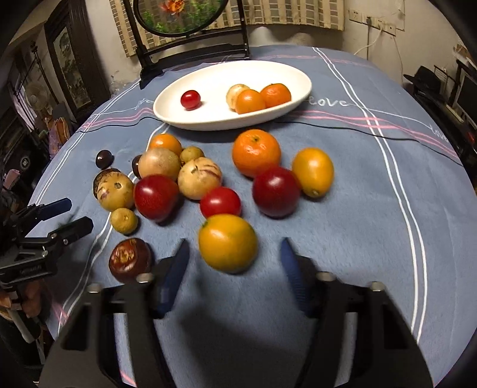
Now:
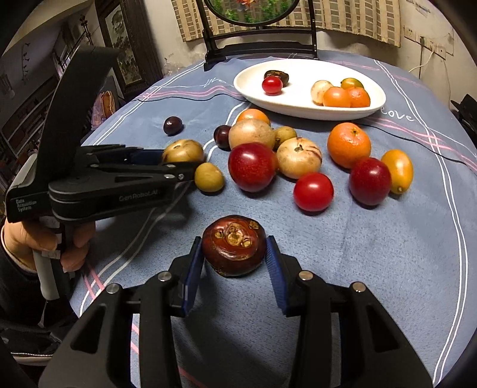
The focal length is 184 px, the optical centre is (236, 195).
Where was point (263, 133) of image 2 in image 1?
[163, 161]
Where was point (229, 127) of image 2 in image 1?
[139, 159]
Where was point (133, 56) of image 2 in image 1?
[80, 78]
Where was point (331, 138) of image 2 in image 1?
[234, 151]
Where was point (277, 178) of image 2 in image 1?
[184, 202]
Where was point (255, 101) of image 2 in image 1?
[171, 123]
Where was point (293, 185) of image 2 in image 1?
[197, 206]
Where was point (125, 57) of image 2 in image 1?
[73, 80]
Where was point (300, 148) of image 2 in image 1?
[196, 169]
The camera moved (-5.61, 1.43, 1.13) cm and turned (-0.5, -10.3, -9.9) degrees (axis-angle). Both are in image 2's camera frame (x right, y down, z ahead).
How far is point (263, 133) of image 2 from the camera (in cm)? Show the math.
Same point in image 1: (163, 161)
Lens distortion: too large to triangulate
Estimated depth ≈ 15.7 cm
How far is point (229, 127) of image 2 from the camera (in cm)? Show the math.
Same point in image 1: (139, 159)
Lens distortion: too large to triangulate
Estimated depth ≈ 19.1 cm
